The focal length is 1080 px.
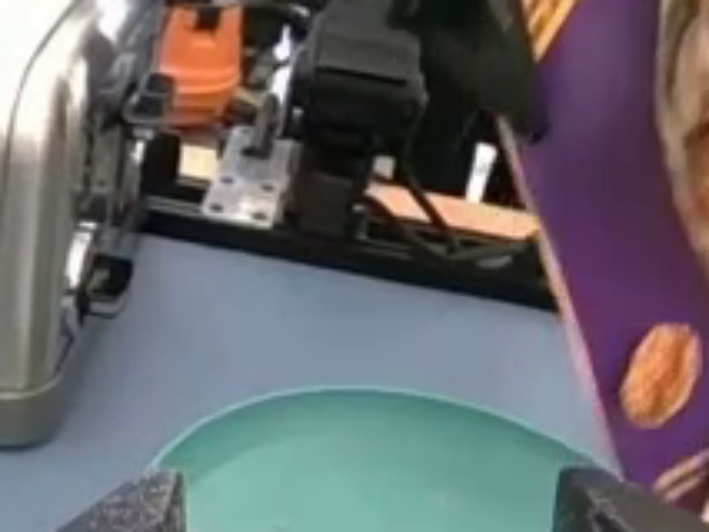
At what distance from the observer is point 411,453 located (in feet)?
1.832

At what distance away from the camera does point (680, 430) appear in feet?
1.031

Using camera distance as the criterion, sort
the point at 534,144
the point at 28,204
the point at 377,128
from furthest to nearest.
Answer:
the point at 377,128
the point at 28,204
the point at 534,144

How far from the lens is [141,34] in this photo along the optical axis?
61.8cm

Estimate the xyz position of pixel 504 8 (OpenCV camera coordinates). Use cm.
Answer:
(5.1, -8.9, 38.8)

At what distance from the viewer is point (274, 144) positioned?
0.918 meters

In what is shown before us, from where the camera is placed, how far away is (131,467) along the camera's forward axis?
53.8cm

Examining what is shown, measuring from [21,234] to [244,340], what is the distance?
221 mm

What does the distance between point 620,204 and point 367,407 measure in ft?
0.830

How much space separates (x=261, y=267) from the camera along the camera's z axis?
77.3 cm

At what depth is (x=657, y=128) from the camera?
328mm

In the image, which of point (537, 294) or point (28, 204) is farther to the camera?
point (537, 294)

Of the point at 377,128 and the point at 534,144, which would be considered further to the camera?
the point at 377,128

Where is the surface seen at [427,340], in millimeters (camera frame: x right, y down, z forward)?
(48, 51, 731)

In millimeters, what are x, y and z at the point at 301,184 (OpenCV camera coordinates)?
(-41, -59, 799)

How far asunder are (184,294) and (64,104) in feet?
0.821

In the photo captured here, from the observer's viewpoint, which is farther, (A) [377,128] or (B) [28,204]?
(A) [377,128]

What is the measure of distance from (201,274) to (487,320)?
0.674ft

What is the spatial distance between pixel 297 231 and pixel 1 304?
33.6 cm

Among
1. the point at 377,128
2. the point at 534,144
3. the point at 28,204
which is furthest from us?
the point at 377,128

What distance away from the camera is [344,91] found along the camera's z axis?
716mm

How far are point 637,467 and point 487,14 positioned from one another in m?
0.165

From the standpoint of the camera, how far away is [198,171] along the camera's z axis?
867mm
